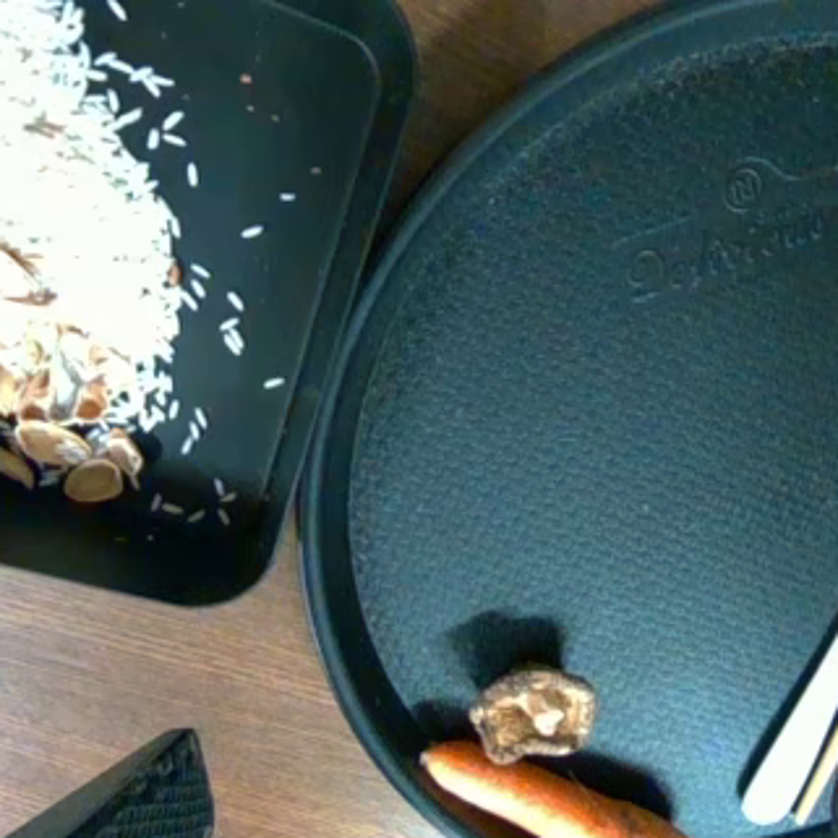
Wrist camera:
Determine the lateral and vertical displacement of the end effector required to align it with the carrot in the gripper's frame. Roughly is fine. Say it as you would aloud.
three centimetres right and twenty centimetres down

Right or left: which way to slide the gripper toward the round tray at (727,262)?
right

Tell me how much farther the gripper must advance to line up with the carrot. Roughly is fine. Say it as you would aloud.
seventeen centimetres

